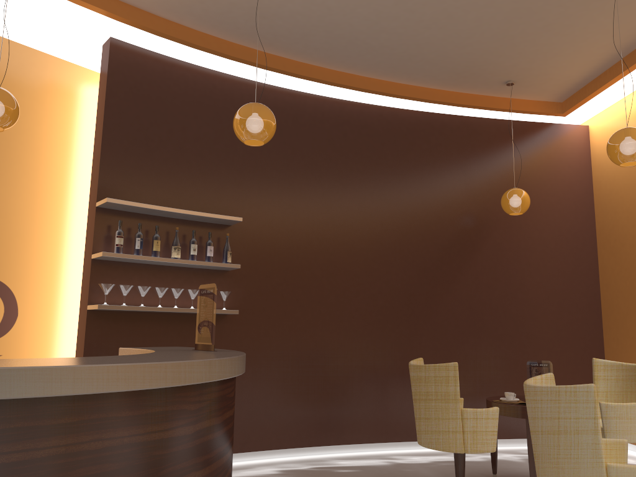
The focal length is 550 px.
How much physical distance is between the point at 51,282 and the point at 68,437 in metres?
3.56

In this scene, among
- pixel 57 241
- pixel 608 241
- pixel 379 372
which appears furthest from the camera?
pixel 608 241

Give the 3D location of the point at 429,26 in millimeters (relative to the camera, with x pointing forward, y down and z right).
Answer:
(5043, -1942, 1021)

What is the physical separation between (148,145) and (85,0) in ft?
4.16

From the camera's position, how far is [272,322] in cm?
547

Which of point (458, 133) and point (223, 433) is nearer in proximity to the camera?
point (223, 433)

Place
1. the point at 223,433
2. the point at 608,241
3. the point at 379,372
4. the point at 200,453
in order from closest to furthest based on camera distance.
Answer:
the point at 200,453, the point at 223,433, the point at 379,372, the point at 608,241

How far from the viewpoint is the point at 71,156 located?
17.5ft

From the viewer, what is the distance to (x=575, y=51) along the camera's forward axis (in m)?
5.45

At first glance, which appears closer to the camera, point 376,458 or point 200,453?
point 200,453

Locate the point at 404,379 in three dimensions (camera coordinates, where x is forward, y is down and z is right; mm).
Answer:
(5893, 1505, 927)

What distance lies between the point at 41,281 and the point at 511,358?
4934mm

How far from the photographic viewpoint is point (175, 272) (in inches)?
198

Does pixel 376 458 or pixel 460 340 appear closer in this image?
pixel 376 458

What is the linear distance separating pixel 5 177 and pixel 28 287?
0.99 metres

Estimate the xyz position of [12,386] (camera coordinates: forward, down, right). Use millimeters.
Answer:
(1765, 473, -980)

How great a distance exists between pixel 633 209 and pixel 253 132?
449 centimetres

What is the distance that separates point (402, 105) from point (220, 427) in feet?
15.8

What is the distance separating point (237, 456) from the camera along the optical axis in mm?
5218

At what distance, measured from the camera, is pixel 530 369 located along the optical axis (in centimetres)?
475

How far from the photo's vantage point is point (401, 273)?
607 cm

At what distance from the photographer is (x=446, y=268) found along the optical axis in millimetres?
6218

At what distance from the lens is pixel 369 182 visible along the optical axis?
613 cm
